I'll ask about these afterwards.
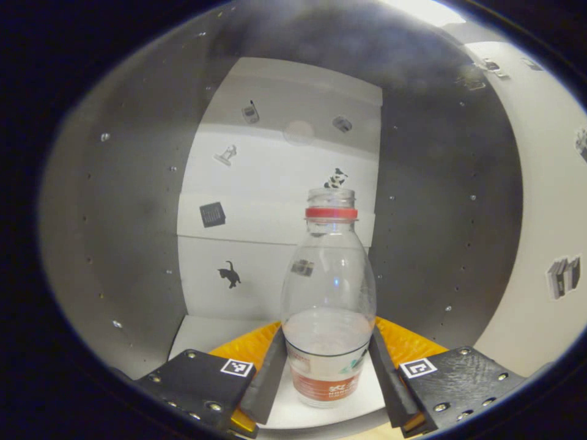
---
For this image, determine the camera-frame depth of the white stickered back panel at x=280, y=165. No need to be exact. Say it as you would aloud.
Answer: thirty-four centimetres
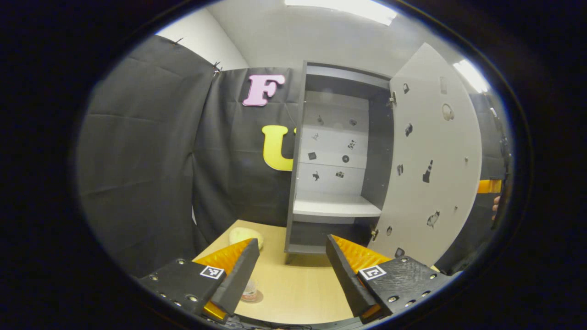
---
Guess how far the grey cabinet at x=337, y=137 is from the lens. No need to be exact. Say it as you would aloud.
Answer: seventy-seven centimetres
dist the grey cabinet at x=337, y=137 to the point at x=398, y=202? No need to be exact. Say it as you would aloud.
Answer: fifty-one centimetres
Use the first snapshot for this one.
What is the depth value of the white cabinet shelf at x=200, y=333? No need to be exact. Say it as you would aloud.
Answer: twenty-six centimetres
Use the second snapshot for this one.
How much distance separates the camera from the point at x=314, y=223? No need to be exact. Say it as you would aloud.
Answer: seventy-seven centimetres
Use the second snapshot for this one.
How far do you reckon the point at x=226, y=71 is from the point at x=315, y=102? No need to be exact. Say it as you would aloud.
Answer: ninety-five centimetres
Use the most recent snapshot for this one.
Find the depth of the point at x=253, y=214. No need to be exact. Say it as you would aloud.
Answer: ninety-eight centimetres
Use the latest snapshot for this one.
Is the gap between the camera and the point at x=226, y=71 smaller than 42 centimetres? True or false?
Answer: false
